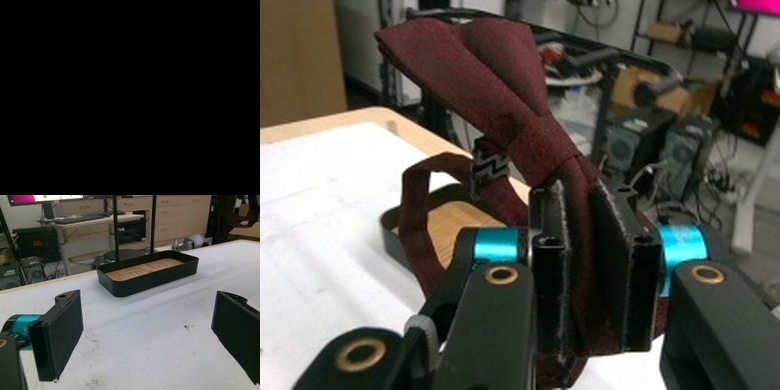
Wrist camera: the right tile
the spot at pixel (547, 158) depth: 4.2 inches
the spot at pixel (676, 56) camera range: 112.6 inches
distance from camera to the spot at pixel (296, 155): 18.8 inches
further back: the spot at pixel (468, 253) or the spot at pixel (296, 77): the spot at pixel (296, 77)
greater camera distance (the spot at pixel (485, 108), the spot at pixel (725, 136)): the spot at pixel (725, 136)
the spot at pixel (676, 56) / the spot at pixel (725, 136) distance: 31.5 inches
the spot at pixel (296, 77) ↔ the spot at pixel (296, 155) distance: 55.8 inches
